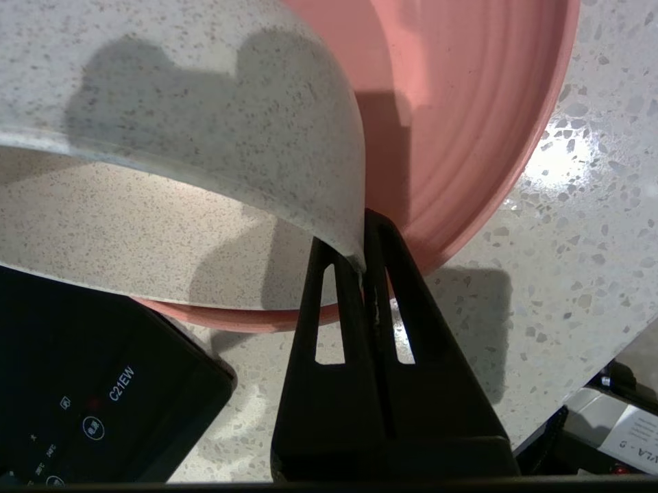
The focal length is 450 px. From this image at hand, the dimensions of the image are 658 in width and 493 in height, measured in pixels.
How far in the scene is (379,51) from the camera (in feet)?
0.505

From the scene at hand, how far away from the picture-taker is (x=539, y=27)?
0.422 ft

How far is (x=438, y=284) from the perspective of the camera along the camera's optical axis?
0.566ft

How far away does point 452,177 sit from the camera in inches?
5.97

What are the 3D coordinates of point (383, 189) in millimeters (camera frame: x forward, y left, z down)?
(162, -19, -21)

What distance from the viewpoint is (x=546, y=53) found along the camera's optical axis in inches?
5.00

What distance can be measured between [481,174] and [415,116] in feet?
0.104

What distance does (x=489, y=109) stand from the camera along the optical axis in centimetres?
14.3

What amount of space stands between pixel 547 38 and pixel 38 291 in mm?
233

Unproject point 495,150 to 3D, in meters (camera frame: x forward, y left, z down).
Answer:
(0.140, -0.051, -0.030)

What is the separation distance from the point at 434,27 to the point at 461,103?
27 mm

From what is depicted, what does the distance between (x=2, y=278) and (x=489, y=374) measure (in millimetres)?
230

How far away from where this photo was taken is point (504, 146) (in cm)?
13.7

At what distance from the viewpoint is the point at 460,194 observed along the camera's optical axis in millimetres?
148

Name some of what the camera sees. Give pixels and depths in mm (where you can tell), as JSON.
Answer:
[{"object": "black induction cooker", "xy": [11, 356]}, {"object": "speckled cream-white bowl", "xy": [114, 102]}, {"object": "pink plate", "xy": [478, 102], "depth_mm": 146}]
